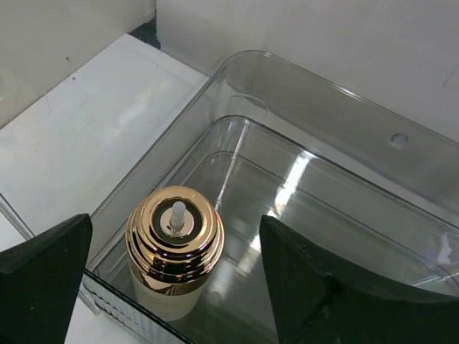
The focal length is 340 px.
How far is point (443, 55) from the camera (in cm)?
31.5
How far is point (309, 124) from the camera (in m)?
0.241
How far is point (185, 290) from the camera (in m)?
0.128
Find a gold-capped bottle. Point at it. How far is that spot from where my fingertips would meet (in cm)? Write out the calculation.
Where the fingertips would meet: pixel (173, 224), depth ≈ 14.9 cm
Gold-capped bottle: pixel (174, 235), depth ≈ 11.3 cm
Forward = object depth − fingertip depth = 11.3 − 14.9 = -3.6 cm
Right of the fingertips ≈ 0.2 cm
Down from the fingertips ≈ -0.1 cm
Straight-line distance = √(forward² + right² + down²) = √((-3.6)² + 0.2² + (-0.1)²) = 3.6 cm
